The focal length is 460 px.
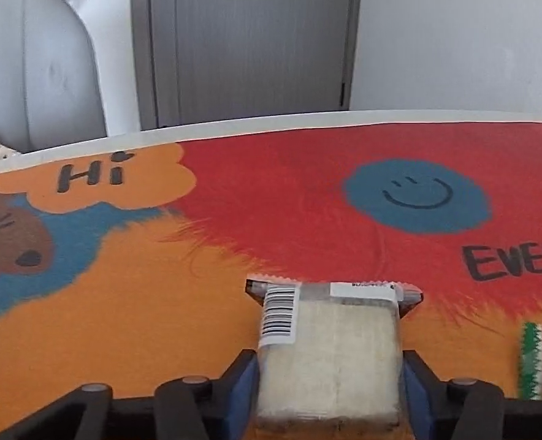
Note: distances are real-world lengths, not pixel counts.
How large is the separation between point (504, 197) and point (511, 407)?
0.735ft

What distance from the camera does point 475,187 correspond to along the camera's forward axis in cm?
28.5

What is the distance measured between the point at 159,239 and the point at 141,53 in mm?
1551

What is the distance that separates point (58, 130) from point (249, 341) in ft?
2.179

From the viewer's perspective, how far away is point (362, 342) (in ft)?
0.447

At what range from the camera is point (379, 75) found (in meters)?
1.559

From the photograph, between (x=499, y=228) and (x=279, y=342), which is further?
(x=499, y=228)

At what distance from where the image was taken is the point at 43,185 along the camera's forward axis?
11.45 inches

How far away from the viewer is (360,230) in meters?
0.245

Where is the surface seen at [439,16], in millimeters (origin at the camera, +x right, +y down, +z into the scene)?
(453, -581, 1132)

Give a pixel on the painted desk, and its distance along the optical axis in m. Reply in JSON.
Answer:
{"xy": [104, 333], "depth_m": 0.186}

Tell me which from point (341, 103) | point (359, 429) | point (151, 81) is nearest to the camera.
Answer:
point (359, 429)

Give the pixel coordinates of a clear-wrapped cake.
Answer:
[329,363]

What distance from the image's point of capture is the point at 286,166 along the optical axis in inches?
11.96

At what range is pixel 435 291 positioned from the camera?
0.672 ft

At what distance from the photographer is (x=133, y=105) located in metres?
1.704

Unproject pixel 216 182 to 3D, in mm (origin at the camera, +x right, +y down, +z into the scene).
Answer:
(-35, -23, 286)

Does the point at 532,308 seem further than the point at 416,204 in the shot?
No

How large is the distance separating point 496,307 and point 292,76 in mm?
1710
